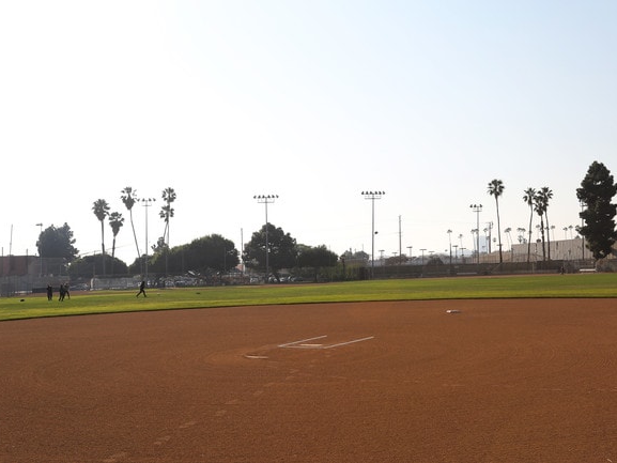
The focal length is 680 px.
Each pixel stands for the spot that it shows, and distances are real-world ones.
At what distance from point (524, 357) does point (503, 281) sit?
2388 inches

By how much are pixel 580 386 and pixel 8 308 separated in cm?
4565

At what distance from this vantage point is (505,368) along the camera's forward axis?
46.5 ft

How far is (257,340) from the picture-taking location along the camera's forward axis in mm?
20779

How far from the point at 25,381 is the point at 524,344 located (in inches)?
485

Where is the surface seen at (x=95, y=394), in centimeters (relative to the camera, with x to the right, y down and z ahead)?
(-399, 305, 1267)

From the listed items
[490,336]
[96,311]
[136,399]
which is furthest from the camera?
[96,311]

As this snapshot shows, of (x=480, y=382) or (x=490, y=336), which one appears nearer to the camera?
(x=480, y=382)

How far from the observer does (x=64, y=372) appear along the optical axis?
15.5 metres

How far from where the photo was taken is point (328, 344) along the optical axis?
19.1 m

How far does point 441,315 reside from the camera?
28.7m

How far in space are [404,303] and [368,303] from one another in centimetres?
241

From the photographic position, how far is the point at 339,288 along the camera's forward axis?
72.9 m

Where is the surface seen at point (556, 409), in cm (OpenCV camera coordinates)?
(378, 270, 1029)

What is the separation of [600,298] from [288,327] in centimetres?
2068

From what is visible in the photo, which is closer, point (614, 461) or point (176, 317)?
point (614, 461)

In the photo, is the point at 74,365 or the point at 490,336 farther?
the point at 490,336

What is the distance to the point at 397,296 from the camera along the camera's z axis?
154 ft

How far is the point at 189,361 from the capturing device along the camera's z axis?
1653 centimetres

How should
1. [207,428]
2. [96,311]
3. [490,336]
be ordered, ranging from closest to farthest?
[207,428] → [490,336] → [96,311]

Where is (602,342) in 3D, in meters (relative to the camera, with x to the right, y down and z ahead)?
(7.93, 3.00, 18.24)

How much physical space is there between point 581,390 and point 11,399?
33.4 ft

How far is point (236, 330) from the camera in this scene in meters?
24.4
